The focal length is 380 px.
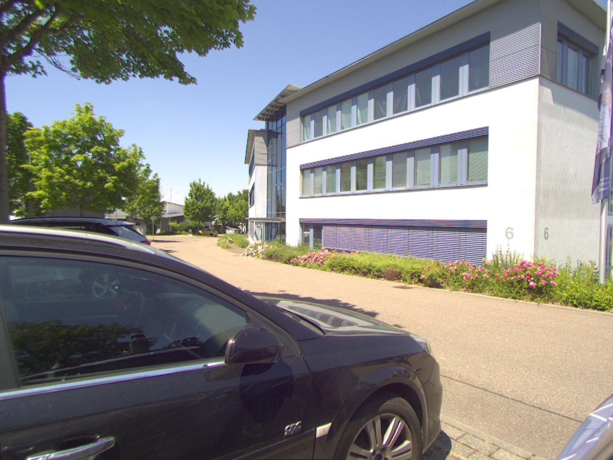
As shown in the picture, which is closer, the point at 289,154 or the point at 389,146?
the point at 389,146

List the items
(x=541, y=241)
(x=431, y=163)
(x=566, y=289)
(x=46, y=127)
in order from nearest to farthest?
(x=566, y=289), (x=541, y=241), (x=431, y=163), (x=46, y=127)

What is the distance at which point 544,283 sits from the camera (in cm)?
880

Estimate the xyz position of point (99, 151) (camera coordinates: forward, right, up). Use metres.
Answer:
(22.19, -12.24, 4.49)

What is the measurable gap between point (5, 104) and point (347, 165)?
56.0ft

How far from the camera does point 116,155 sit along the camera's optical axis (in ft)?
78.3

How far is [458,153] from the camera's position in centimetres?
1484

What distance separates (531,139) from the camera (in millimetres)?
12332

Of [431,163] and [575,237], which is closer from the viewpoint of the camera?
[575,237]

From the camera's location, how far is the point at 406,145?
16613 millimetres

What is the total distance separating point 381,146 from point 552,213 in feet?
24.9

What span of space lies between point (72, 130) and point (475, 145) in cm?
2133

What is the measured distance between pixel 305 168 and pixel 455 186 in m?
10.7

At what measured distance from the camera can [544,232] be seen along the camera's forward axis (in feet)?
41.1

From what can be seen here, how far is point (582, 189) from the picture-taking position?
45.9 feet

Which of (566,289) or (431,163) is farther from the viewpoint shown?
(431,163)

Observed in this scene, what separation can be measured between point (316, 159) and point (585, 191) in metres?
12.8

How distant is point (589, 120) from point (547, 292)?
29.5 ft

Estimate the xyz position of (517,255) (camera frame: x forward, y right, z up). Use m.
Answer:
(10.42, 5.68, -0.65)

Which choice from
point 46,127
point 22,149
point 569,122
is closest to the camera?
point 569,122

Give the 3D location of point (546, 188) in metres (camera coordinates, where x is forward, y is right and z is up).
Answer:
(12.51, 7.80, 1.29)

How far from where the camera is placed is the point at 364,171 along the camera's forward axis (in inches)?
852

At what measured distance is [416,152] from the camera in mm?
16405
